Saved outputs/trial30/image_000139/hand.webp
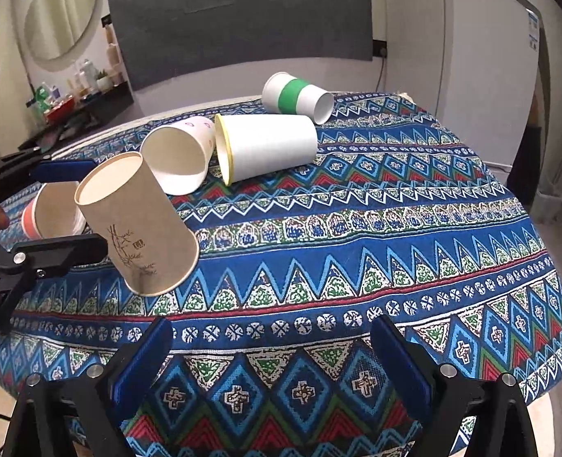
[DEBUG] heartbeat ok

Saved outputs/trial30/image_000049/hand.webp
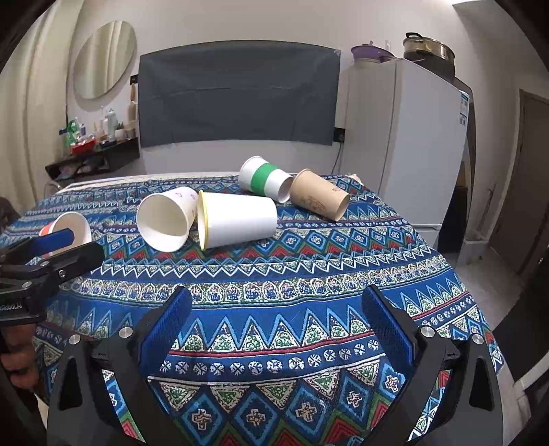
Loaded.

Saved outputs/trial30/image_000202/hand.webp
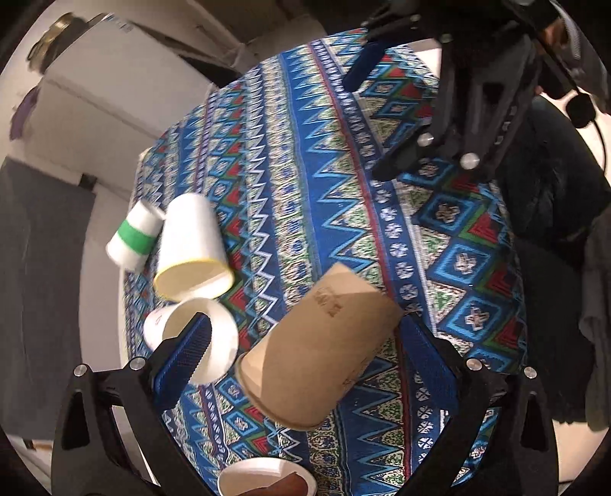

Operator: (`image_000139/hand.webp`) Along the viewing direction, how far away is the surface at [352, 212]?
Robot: 20.8cm
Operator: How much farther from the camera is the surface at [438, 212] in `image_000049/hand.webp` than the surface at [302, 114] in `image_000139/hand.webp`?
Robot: 48.8cm
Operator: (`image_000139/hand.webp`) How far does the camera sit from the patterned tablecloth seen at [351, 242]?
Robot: 18.8cm
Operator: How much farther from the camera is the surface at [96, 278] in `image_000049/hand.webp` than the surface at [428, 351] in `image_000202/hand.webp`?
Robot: 10.4cm
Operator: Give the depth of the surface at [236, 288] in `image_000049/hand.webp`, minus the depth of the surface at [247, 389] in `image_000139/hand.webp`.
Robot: 8.8cm
